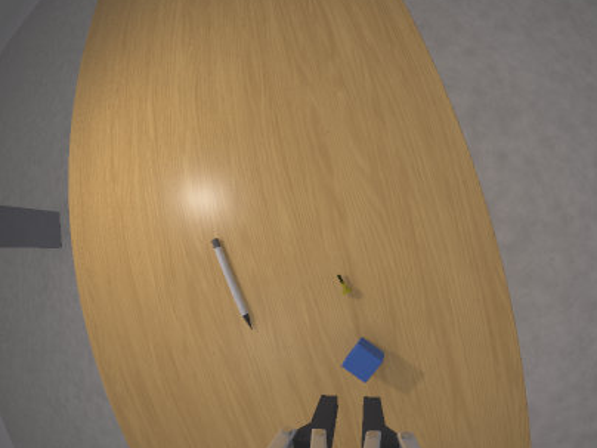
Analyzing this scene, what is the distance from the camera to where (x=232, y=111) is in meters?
0.428

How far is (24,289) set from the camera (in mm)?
1701

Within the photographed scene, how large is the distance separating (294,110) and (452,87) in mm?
838

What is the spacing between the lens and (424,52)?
0.354 meters

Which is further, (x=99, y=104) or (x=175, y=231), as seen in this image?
(x=99, y=104)

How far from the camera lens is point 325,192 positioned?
0.373m

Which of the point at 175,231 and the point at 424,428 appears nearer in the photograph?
the point at 424,428

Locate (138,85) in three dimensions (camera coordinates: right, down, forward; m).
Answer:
(-0.309, -0.261, 0.509)

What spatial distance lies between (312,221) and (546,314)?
3.043ft

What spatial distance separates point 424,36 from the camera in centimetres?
100.2

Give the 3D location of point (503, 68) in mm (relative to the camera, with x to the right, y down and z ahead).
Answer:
(711, -612, 899)

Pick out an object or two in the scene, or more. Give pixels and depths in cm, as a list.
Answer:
- block [364,360]: 30.7 cm
- pen [231,281]: 39.0 cm

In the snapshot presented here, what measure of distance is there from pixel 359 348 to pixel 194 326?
0.238 meters

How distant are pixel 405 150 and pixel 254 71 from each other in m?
0.247

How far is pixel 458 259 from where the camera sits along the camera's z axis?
31.7cm

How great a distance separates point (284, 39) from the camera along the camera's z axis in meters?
0.420

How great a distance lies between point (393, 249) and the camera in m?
0.341
